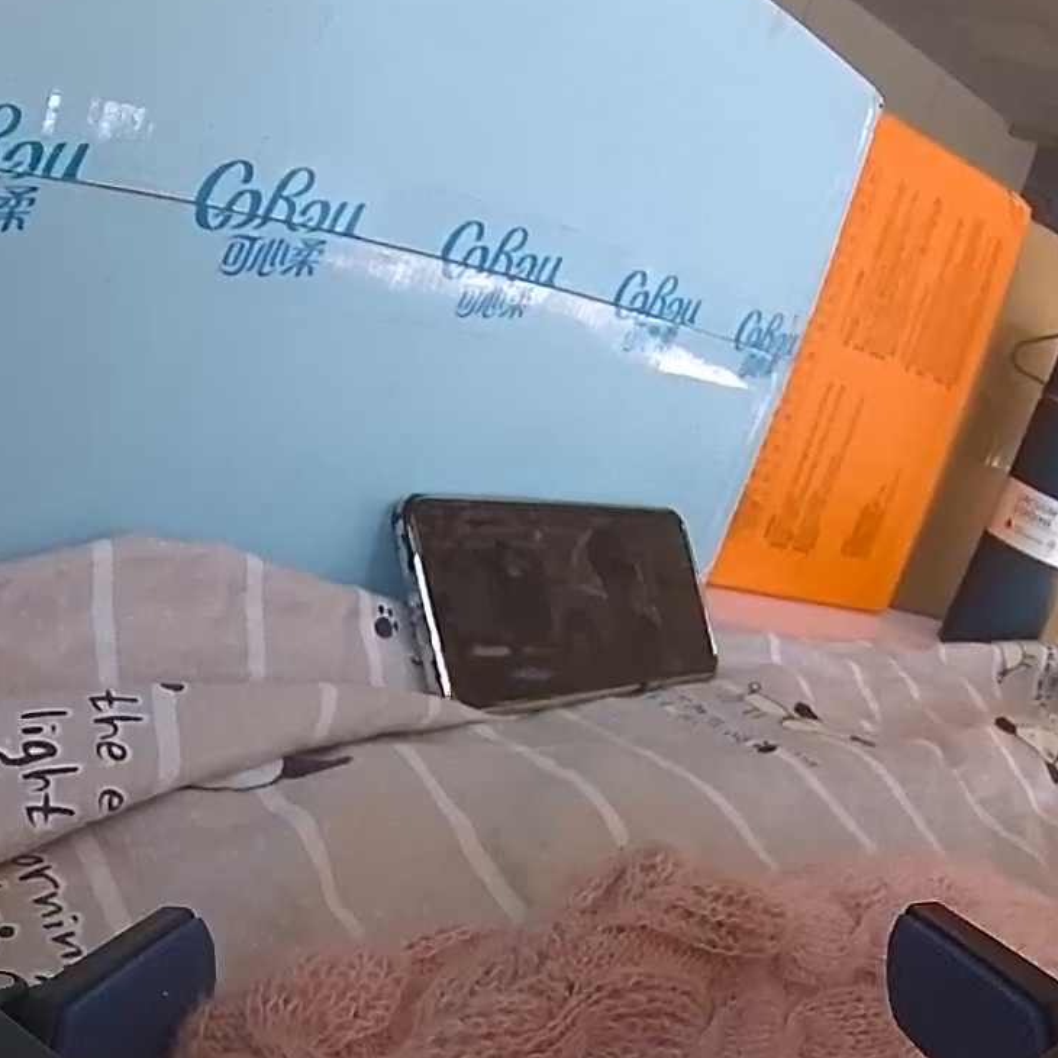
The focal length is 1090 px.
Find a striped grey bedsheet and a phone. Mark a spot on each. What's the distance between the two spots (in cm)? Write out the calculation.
Striped grey bedsheet: pixel (551, 789), depth ~ 28.5 cm
Phone: pixel (558, 600), depth ~ 38.4 cm
Difference across the image ~ 5.5 cm
Depth difference = 38.4 - 28.5 = 9.9 cm
Straight-line distance = sqrt(difference across the image**2 + depth difference**2) = sqrt(5.5**2 + 9.9**2) = 11.3 cm
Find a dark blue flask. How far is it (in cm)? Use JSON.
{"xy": [1052, 490], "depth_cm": 60.6}
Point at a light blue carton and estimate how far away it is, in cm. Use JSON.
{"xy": [205, 164], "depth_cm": 23.9}
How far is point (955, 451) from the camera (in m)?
0.640
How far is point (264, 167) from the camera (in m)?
0.252
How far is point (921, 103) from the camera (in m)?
5.038
